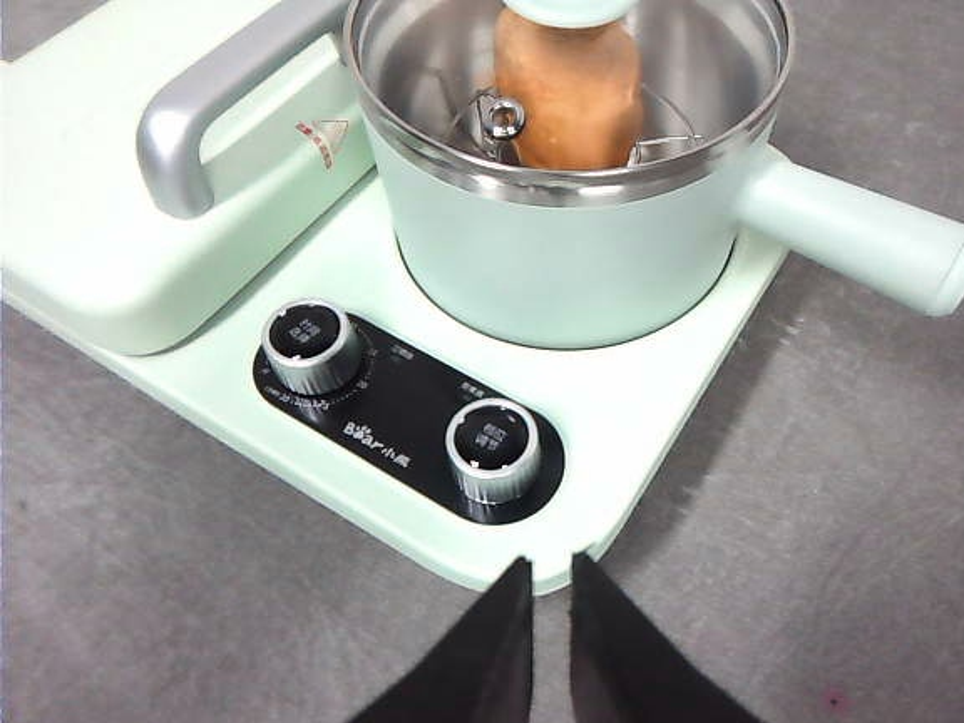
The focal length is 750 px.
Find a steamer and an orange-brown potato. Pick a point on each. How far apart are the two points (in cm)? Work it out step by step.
Steamer: at (568, 251), depth ~ 25.8 cm
Orange-brown potato: at (568, 94), depth ~ 26.3 cm
Difference across the image ~ 5.6 cm
Depth difference = 26.3 - 25.8 = 0.5 cm
Distance = sqrt(difference across the image**2 + depth difference**2) = sqrt(5.6**2 + 0.5**2) = 5.6 cm
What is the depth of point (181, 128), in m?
0.275
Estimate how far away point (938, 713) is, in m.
0.287
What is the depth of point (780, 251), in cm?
33.9
